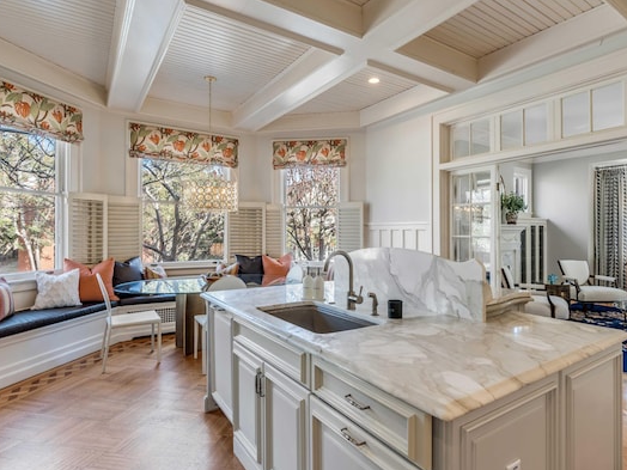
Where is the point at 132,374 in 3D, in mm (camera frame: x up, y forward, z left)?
(-1236, 3415, 1595)

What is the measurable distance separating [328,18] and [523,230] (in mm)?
5707

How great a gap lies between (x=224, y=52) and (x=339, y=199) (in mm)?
2611

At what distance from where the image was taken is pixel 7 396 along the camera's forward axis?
120 inches

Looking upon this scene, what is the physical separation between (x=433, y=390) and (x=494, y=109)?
11.5ft

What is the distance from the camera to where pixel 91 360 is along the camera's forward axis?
12.5ft

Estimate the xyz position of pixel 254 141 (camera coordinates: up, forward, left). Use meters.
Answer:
(1.40, 5.67, 0.87)

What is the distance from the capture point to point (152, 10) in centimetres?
255

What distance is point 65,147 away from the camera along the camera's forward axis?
4.39 meters

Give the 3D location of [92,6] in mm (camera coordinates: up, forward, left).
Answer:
(1693, 2867, 1629)

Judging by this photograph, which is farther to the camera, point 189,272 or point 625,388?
point 189,272

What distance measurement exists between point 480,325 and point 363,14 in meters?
2.34

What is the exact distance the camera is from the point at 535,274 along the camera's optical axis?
6872mm

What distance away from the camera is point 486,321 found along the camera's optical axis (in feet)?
5.38

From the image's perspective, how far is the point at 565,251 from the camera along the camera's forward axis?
6821 millimetres

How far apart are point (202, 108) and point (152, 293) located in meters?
2.76

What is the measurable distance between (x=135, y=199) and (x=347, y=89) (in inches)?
117

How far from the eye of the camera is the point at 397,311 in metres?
1.73

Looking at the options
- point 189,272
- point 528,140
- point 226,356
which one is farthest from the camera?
point 189,272

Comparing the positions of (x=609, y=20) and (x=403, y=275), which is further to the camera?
(x=609, y=20)

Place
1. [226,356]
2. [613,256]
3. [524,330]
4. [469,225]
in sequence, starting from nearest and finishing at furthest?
[524,330], [226,356], [469,225], [613,256]

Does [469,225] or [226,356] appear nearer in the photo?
[226,356]

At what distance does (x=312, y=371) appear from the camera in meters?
1.40
